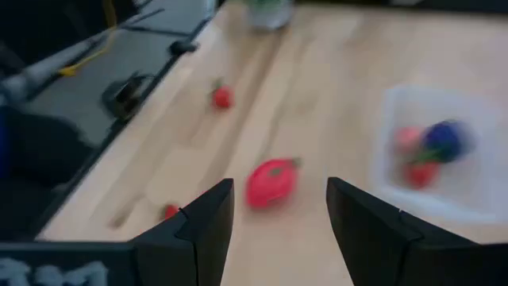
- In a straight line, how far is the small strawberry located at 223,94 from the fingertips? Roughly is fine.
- It's 12 inches.
